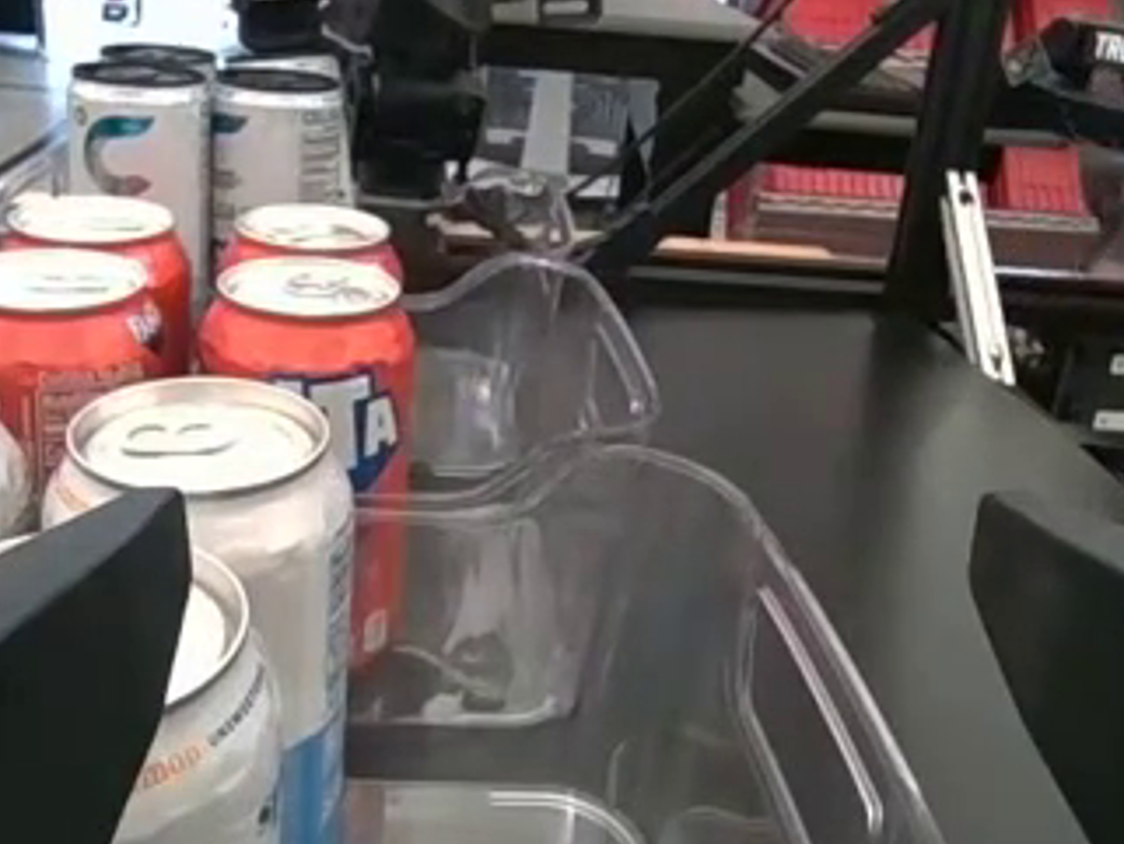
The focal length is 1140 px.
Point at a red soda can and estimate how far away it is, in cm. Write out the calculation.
Position in the image: (306, 229)
Edge pixels: (235, 232), (388, 247)
Size in the image = √((388 − 235)² + (247 − 232)²) = 154 px
True size ≈ 5.0 cm
Distance = focal length × true size ÷ size in the image = 1140 × 5.0 ÷ 154 = 37.0 cm
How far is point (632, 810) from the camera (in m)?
0.317
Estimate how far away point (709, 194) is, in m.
0.771
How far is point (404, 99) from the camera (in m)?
0.684
